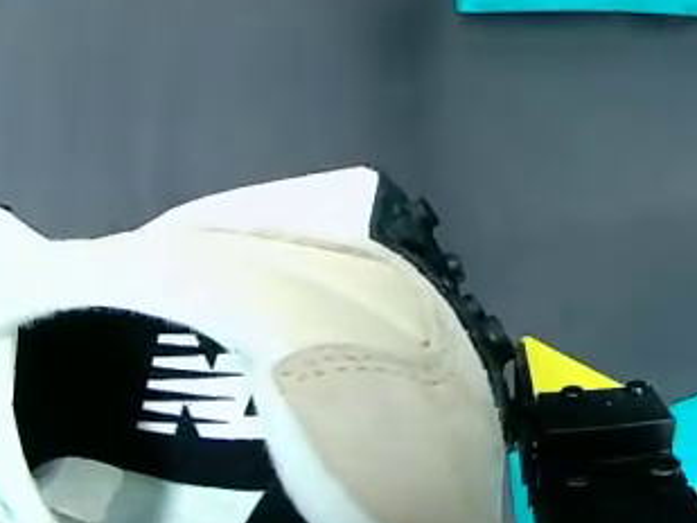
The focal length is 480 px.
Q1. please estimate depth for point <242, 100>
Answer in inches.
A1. approximately 15.6 inches

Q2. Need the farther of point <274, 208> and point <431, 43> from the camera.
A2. point <431, 43>

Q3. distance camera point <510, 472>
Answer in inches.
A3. approximately 17.0 inches

